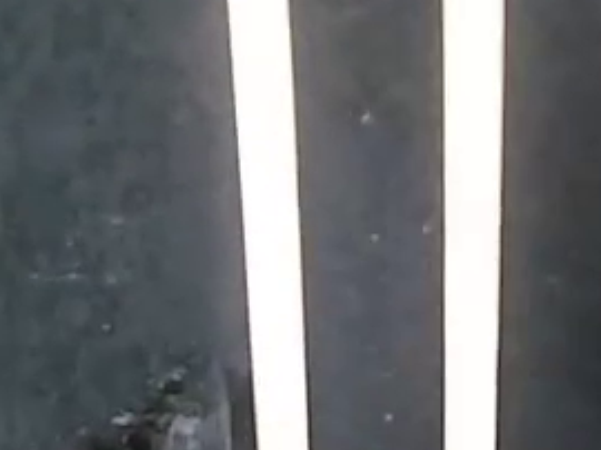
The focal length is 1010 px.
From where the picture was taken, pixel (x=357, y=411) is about 127 mm away.
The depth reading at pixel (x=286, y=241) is 117 mm.
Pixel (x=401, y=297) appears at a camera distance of 120 mm.
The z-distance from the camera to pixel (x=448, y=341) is 123 mm.
